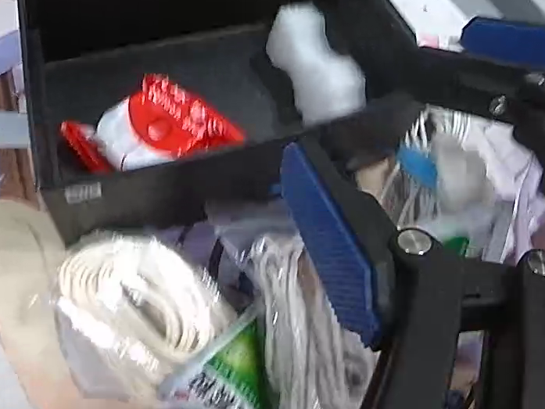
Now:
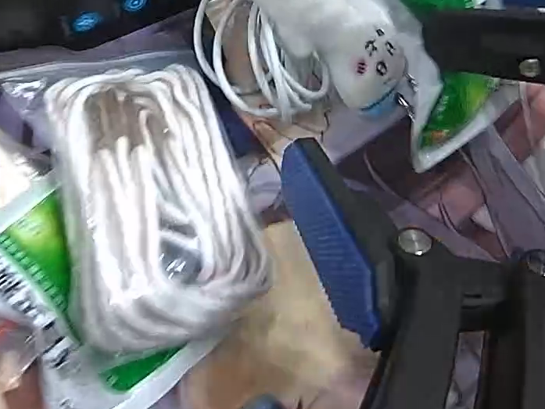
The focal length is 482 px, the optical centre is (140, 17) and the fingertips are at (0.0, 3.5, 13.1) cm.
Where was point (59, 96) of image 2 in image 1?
[272, 258]
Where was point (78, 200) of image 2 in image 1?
[291, 340]
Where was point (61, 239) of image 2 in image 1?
[259, 361]
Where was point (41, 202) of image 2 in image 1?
[242, 332]
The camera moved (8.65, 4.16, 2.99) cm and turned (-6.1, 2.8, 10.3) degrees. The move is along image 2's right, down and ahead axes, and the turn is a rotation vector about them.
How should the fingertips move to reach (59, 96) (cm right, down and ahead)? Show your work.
Same point in image 1: (272, 258)
Lens distortion: too large to triangulate
Depth ≈ 15.2 cm
Right of the camera = (x - centre x) * depth / focal length = (59 - 140) * 15.2 / 482 = -2.6 cm
Down from the camera = (y - centre y) * depth / focal length = (96 - 17) * 15.2 / 482 = 2.5 cm
From the fingertips = (right, down, depth) - fingertips = (-2.6, 2.5, 15.2) - (0.0, 3.5, 13.1) = (-2.6, -1.0, 2.1) cm
Between the fingers? no
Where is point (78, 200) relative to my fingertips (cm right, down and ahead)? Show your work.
Same point in image 1: (291, 340)
Lens distortion: too large to triangulate
Depth ≈ 12.8 cm
Right of the camera ≈ -1.7 cm
Down from the camera ≈ 5.2 cm
From the fingertips = (right, down, depth) - fingertips = (-1.7, 5.2, 12.8) - (0.0, 3.5, 13.1) = (-1.7, 1.7, -0.3) cm
Between the fingers? maybe
